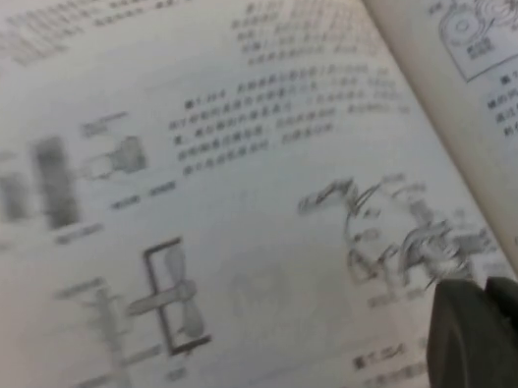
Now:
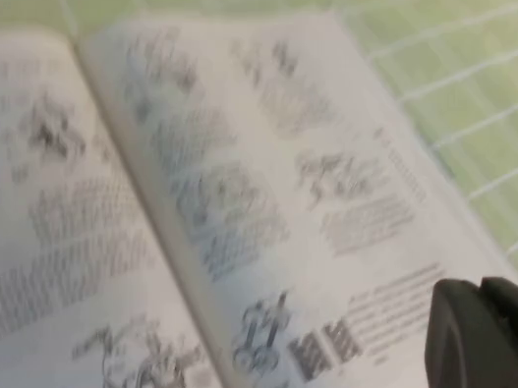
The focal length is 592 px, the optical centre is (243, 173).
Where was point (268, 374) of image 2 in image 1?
out of view
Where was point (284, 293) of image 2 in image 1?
out of view
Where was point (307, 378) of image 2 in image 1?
out of view
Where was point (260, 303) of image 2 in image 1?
out of view
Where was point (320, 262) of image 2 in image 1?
out of view
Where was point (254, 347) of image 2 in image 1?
out of view
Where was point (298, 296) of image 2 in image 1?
out of view
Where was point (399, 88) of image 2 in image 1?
out of view
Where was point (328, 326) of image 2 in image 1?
out of view
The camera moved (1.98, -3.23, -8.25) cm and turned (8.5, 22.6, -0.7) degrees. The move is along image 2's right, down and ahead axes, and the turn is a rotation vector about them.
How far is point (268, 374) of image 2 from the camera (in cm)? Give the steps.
In image 1: out of view, so can't triangulate
Depth ≈ 28.1 cm
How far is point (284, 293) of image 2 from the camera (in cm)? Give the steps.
In image 1: out of view, so can't triangulate
Depth ≈ 31.1 cm
